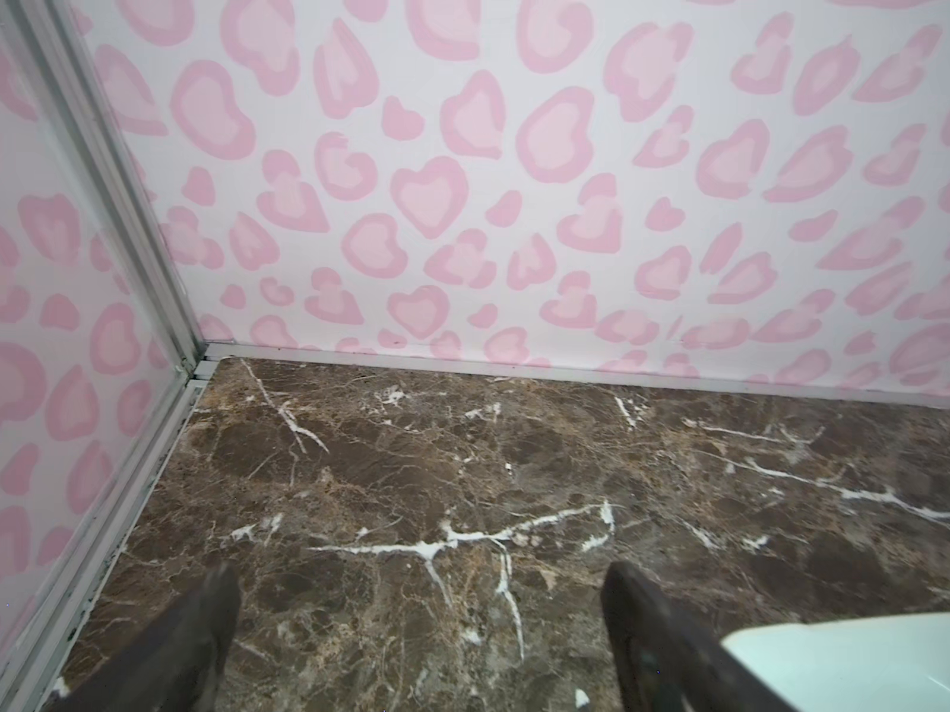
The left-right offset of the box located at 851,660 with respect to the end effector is 324 millimeters to the right.
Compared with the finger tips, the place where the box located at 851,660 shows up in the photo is lower.
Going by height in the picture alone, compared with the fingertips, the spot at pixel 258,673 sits lower.
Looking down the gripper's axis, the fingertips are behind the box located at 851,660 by 107 millimeters.
